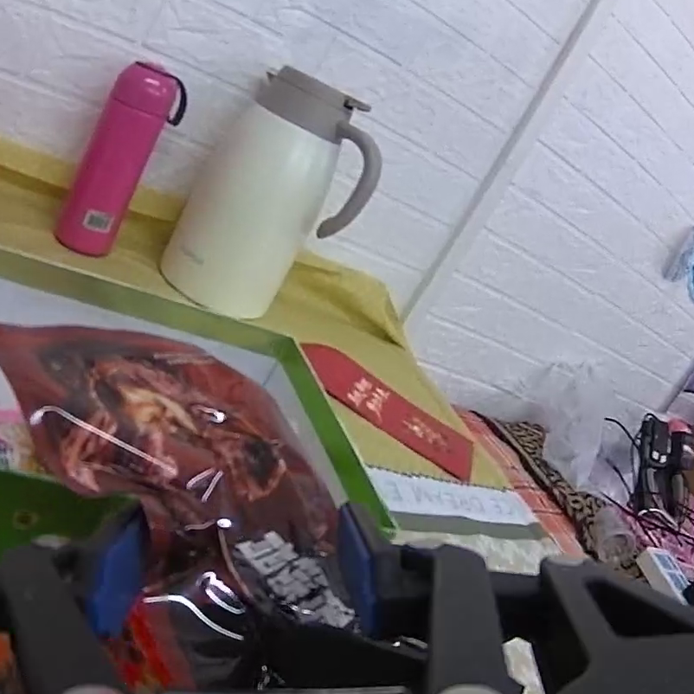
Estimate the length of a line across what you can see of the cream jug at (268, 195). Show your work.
Real size ≈ 15.0 cm
Edges: (209, 153), (327, 238)
Size in pixels = √((327 - 209)² + (238 - 153)²) = 145 px
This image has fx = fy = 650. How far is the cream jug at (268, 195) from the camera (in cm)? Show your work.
Distance = focal length × real size / size in pixels = 650 × 15.0 / 145 = 67.2 cm
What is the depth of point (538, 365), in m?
1.090
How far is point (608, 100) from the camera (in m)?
0.813
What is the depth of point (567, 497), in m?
0.911
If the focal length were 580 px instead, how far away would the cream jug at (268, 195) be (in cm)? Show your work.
Distance = focal length × real size / size in pixels = 580 × 15.0 / 145 = 60.0 cm
